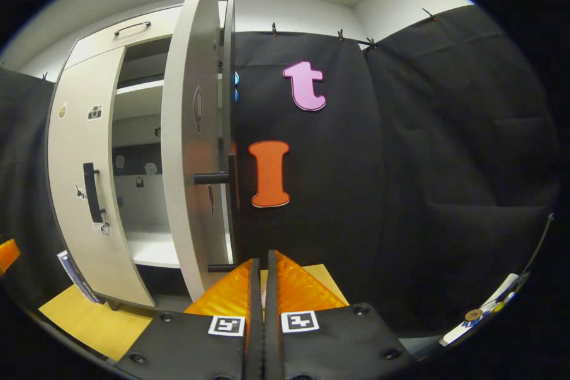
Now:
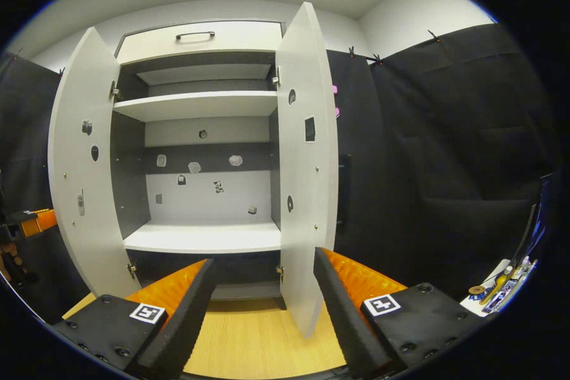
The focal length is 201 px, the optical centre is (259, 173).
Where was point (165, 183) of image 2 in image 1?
[125, 186]
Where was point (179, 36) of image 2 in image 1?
[118, 31]
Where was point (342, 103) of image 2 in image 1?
[328, 91]
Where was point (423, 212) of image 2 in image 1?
[427, 220]
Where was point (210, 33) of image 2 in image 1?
[146, 24]
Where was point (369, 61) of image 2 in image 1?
[362, 45]
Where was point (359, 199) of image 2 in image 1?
[351, 204]
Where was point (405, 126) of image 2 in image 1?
[406, 116]
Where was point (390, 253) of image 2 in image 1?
[387, 265]
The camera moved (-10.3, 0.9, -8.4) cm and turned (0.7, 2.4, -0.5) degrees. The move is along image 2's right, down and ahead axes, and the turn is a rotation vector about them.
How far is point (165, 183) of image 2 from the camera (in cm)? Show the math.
In image 1: (125, 186)
Lens distortion: too large to triangulate
Depth by eye ≈ 48.7 cm
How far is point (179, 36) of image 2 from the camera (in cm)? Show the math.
In image 1: (118, 31)
Lens distortion: too large to triangulate
Depth by eye ≈ 27.3 cm
